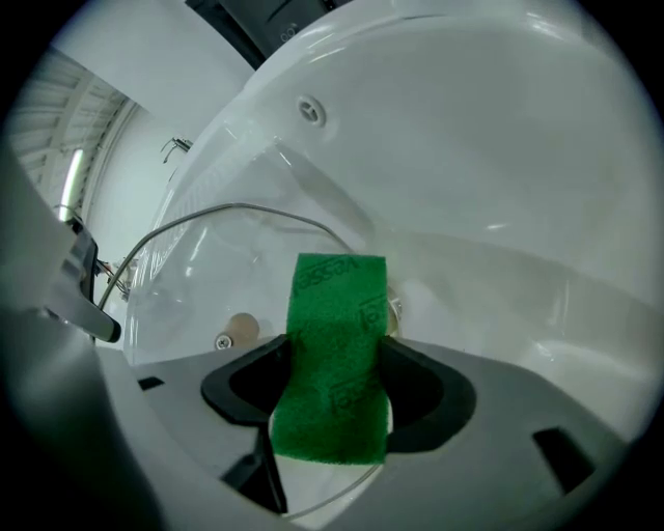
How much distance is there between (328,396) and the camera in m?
0.080

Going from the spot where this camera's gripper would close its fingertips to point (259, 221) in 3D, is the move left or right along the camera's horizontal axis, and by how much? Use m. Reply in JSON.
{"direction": "left", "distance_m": 0.089}

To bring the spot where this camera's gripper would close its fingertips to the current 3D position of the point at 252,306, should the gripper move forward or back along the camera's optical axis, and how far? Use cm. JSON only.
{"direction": "forward", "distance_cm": 7.7}

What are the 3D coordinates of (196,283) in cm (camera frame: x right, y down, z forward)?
(-20.3, 3.3, 19.0)

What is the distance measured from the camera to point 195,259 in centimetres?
18.7

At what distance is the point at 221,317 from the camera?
0.185 meters

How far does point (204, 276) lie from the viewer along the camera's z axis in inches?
7.50

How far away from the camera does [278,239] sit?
19.3 cm

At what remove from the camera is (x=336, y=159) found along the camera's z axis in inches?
4.91

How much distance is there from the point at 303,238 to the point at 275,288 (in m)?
0.071

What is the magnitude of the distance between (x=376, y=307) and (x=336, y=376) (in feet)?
0.168

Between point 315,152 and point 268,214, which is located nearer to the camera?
point 315,152

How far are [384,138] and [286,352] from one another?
139 mm

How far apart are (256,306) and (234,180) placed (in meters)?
0.169

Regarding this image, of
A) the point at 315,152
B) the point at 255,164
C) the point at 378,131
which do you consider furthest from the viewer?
the point at 255,164

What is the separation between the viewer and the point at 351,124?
0.083m

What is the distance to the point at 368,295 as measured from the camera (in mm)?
100

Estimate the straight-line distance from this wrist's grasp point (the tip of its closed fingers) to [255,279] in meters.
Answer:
0.126

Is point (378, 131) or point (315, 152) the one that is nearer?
point (378, 131)

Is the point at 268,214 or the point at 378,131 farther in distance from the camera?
the point at 268,214

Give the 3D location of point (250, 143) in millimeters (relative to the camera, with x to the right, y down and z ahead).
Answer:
(-132, -191, 200)

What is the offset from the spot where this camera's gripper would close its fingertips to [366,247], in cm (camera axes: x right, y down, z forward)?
(4.4, -6.9, 6.0)

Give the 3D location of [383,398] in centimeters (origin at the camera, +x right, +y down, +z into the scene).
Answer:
(3.3, 8.9, 7.9)

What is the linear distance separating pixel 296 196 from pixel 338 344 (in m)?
0.181

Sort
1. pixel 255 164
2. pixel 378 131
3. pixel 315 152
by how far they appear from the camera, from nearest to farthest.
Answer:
pixel 378 131 → pixel 315 152 → pixel 255 164

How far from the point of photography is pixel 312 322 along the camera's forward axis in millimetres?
95

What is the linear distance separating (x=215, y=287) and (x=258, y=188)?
152 mm
